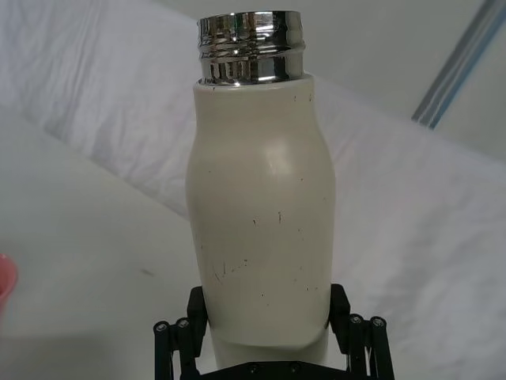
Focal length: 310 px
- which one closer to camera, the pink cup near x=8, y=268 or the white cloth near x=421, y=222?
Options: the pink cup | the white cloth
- the pink cup
